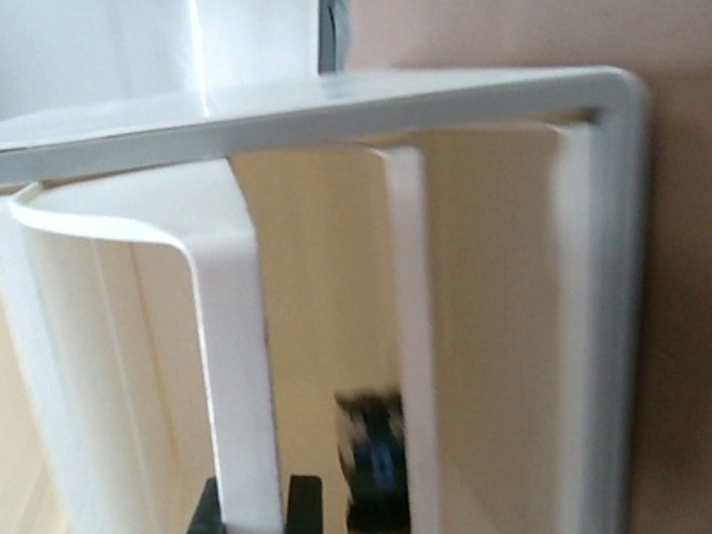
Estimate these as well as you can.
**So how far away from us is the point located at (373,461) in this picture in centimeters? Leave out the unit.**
29.0

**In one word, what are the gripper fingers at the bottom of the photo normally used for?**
Grasping

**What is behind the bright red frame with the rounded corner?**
The frame with the rounded corner is not red; it is white or pale grey.

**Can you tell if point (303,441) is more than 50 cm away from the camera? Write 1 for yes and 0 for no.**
0

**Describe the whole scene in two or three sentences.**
A pale, glossy frame with a rounded corner surrounds upright white panels with curved edges and a beige interior. A blurry dark object with a touch of blue sits between the panels, and two black gripper fingertips show at the bottom edge. The background is pale on the left and pinkish brown on the right.

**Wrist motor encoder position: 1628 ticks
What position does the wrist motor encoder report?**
1628 ticks

